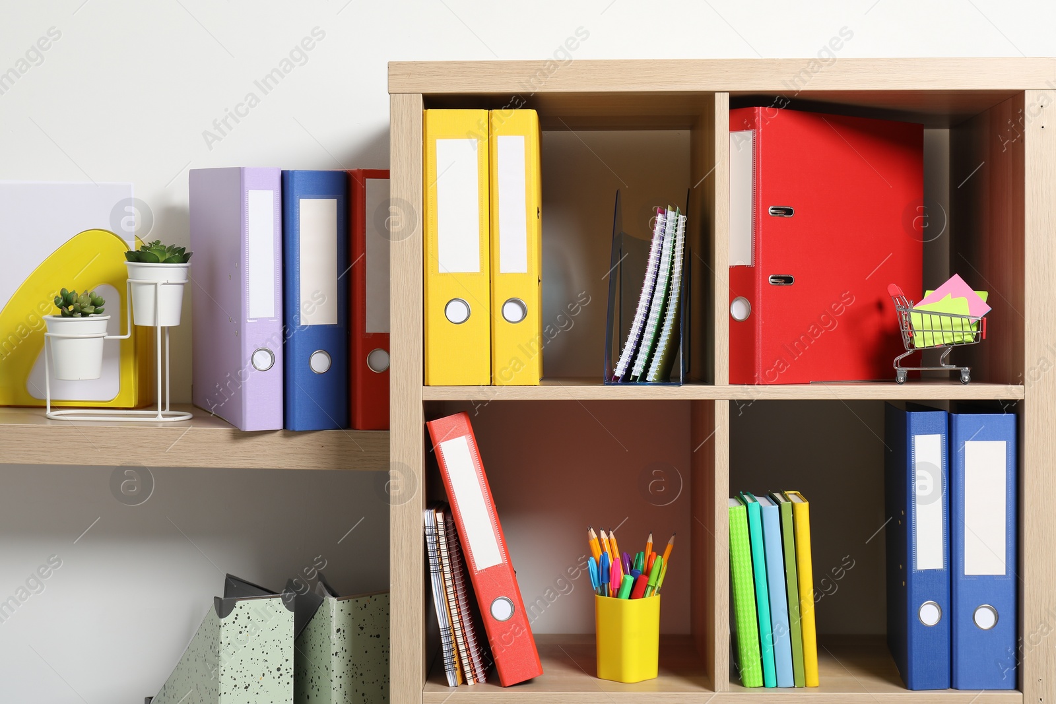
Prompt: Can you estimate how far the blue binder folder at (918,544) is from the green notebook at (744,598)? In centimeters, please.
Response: 20.7

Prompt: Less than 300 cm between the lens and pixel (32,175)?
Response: yes

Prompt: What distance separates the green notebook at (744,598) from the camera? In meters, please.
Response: 1.132

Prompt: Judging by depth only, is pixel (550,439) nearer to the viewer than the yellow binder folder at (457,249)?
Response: no

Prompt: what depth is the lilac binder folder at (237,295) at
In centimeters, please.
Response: 120.5

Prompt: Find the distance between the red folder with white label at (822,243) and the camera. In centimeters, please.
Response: 113.1

